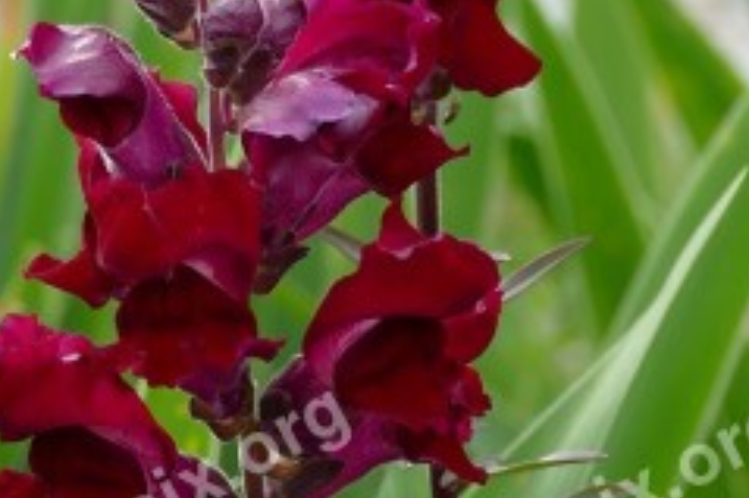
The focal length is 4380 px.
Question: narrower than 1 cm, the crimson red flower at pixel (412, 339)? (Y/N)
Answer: N

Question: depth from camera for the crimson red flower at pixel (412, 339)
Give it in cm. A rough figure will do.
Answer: ~64 cm

